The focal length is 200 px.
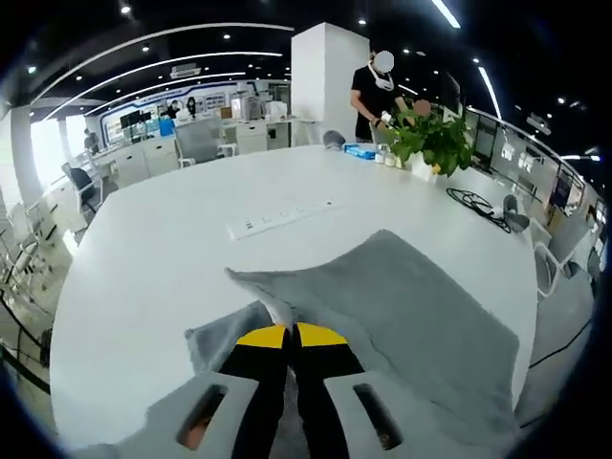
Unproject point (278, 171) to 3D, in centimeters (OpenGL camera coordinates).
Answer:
(-7.2, 21.3, -67.6)

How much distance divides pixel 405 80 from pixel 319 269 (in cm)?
655.2

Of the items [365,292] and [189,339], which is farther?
[365,292]

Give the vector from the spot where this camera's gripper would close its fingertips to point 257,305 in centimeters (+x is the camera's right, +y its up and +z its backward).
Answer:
(-5.0, -4.1, -11.8)

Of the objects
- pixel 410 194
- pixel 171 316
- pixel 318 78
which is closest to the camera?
pixel 171 316

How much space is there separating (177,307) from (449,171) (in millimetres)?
862

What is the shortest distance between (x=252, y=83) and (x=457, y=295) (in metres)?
7.014

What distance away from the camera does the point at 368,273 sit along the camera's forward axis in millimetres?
297

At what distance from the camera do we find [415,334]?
0.201m

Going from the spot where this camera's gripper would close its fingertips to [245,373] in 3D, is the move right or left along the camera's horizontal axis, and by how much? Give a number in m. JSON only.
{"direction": "left", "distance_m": 0.018}

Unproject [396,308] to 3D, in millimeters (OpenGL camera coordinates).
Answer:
(133, -103, -243)

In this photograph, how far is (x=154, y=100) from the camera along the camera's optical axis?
4010 millimetres

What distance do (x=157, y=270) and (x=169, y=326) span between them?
0.415 feet

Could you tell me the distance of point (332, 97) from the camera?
8.984 ft

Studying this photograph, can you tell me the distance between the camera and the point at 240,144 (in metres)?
2.402

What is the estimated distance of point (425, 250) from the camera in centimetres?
35.2

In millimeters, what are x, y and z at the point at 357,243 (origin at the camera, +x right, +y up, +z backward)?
(108, -19, -371)

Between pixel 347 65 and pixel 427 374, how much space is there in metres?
3.946

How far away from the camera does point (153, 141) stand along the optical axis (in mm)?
1847

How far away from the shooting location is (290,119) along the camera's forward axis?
8.898ft

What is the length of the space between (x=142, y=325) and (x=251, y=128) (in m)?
2.676

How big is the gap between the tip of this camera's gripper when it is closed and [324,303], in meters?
0.134

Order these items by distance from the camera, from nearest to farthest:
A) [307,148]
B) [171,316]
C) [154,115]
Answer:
[171,316], [307,148], [154,115]

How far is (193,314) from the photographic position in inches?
9.20

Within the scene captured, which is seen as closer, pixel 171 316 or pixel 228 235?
pixel 171 316

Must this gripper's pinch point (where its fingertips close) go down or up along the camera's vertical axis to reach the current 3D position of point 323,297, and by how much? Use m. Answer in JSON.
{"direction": "down", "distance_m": 0.035}

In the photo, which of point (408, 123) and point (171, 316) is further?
point (408, 123)
